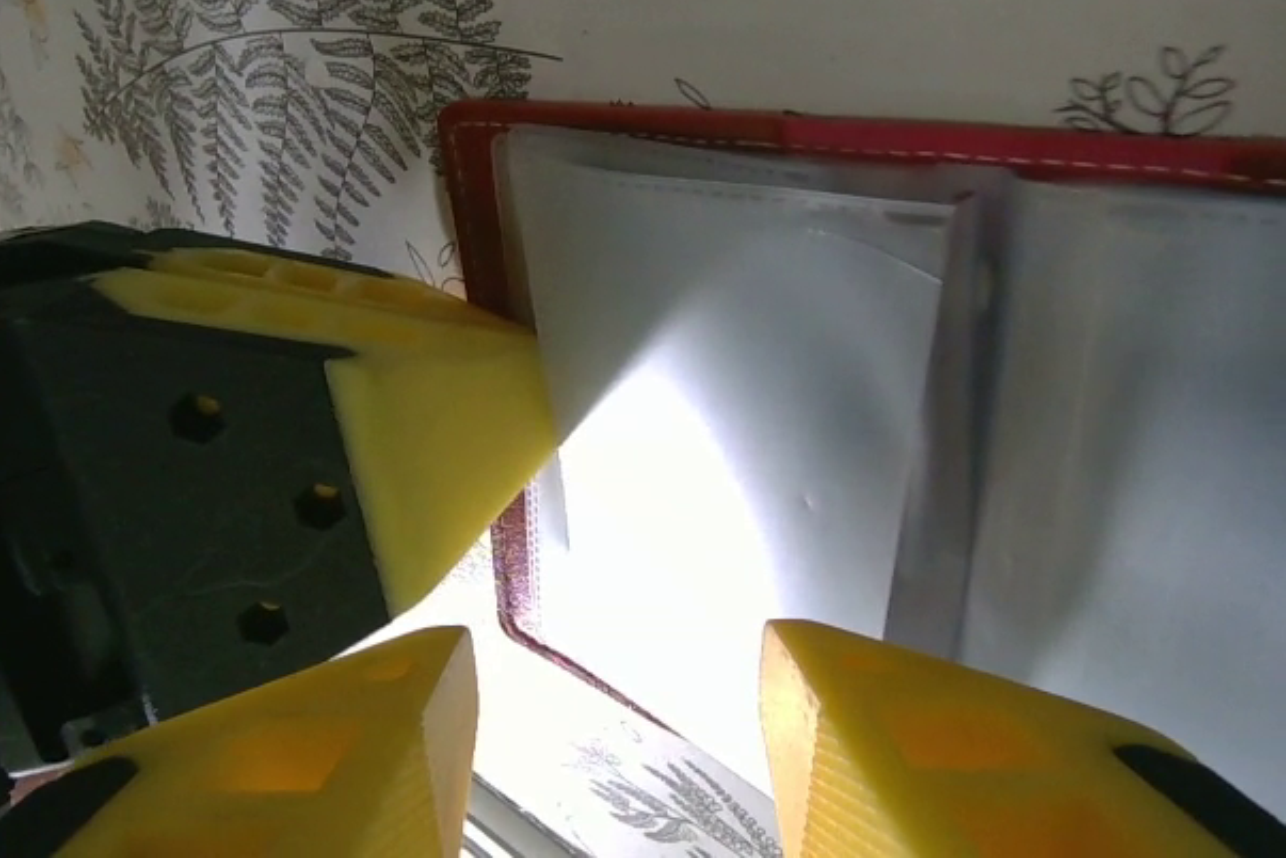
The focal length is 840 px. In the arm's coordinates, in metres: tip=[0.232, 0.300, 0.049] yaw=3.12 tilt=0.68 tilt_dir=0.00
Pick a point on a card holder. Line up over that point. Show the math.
Card holder: at (820, 144)
Where the gripper would land: (767, 514)
Offset right in the image ~ 0.002 m
Offset up in the image ~ 0.052 m
Image right, in the arm's axes = (cos(yaw), sin(yaw)) = (cos(3.12), sin(3.12)) = (-1.000, 0.022)
Image up, in the arm's axes = (-sin(yaw), cos(yaw)) = (-0.022, -1.000)
Move = offset right * image right + offset up * image up = 0.002 * (-1.000, 0.022) + 0.052 * (-0.022, -1.000) = (-0.003, -0.052) m
Goal = tip + move = (0.232, 0.300) + (-0.003, -0.052) = (0.229, 0.248) m
Distance to move = sqrt((-0.003)**2 + (-0.052)**2) = 0.052 m
Lined up to begin with (within 0.02 m)? 0.052 >= 0.02, so no
